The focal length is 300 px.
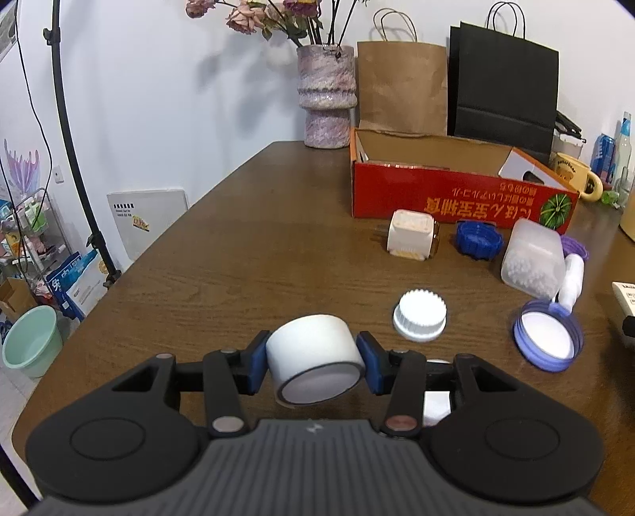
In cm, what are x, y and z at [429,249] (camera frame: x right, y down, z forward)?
(11.0, -1.5, 27.3)

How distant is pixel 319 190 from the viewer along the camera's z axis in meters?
0.43

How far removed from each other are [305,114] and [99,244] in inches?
25.52

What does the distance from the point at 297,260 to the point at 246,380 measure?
0.20 m

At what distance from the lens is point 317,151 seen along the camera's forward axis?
2.026 feet

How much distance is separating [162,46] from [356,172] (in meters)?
0.81

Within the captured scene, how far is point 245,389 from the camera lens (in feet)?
0.32

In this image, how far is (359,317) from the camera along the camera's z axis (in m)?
0.23

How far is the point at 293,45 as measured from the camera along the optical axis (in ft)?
1.95

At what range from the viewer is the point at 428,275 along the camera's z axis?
26.4 cm

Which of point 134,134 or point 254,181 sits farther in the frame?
point 134,134

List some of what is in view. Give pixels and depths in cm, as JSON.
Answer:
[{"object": "blue cap", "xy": [478, 240], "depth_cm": 27.7}, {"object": "white ribbed cap", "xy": [420, 316], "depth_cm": 20.2}, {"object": "cream plug adapter", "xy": [411, 236], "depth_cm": 27.2}, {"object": "translucent container", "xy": [532, 258], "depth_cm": 22.0}, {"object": "white round container", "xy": [310, 349], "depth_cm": 11.3}, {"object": "purple-blue lid", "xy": [548, 341], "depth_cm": 18.0}]

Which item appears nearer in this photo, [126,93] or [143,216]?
[126,93]

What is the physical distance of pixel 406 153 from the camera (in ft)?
1.68

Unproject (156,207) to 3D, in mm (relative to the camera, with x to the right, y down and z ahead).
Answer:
(-583, -211, 959)

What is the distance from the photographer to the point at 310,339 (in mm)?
117

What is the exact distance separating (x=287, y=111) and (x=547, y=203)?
2.116 feet

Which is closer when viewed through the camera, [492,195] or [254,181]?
[492,195]
